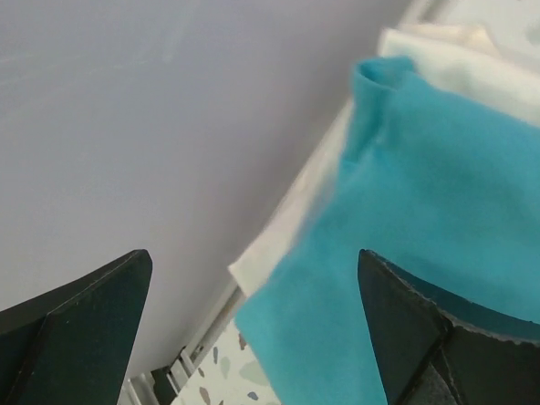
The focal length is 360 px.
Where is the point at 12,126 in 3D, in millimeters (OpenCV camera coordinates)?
(-107, -32, 146)

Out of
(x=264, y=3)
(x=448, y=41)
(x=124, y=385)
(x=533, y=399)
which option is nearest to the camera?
(x=533, y=399)

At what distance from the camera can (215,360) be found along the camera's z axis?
0.34m

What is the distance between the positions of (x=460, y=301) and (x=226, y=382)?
0.29 meters

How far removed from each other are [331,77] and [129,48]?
5.36 inches

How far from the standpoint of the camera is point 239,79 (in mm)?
198

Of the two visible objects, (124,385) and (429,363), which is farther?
(124,385)

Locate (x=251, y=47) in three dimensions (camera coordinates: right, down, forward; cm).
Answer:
(-1.0, -8.2, 18.7)

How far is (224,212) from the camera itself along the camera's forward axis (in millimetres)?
280

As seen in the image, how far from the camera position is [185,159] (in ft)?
0.71

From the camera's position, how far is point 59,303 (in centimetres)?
9.0

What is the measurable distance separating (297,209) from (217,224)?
73 mm

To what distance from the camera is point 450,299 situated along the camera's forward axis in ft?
0.30

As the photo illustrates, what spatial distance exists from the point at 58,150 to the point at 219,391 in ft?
0.88

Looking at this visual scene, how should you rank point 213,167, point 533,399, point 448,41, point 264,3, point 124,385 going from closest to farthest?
point 533,399
point 264,3
point 448,41
point 213,167
point 124,385

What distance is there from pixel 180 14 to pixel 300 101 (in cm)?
10.6

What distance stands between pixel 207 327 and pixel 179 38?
0.28 metres

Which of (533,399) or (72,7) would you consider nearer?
(533,399)

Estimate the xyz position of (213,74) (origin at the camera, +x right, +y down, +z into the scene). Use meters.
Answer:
(-0.029, -0.067, 0.186)

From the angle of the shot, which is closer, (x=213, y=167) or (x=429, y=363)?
(x=429, y=363)

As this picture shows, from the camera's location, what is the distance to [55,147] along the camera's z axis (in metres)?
0.16

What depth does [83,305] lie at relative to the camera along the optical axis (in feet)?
0.31

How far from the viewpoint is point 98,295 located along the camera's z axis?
10.2 centimetres
